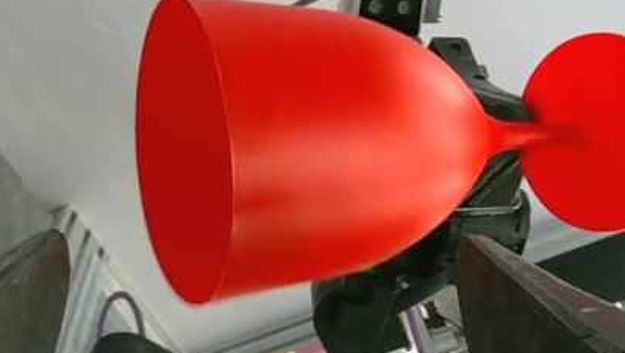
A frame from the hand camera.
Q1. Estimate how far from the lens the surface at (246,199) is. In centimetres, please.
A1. roughly 15.2 cm

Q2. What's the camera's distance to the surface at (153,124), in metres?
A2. roughly 0.198 m

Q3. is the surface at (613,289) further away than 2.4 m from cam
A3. nope

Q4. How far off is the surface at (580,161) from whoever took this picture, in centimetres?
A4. roughly 25.9 cm

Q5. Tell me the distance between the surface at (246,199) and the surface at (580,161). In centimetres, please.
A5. roughly 15.8 cm

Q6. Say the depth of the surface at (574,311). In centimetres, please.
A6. roughly 10.1 cm

